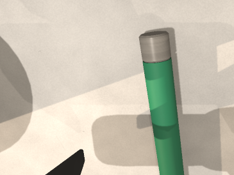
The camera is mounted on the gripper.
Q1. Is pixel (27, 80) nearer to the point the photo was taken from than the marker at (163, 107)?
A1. no

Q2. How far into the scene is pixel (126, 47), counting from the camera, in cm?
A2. approximately 17.4 cm

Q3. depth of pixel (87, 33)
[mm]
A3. approximately 175 mm

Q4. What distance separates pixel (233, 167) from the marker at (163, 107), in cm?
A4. approximately 7.6 cm

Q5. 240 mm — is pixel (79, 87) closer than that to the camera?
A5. yes

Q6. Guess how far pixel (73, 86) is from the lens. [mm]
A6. approximately 187 mm

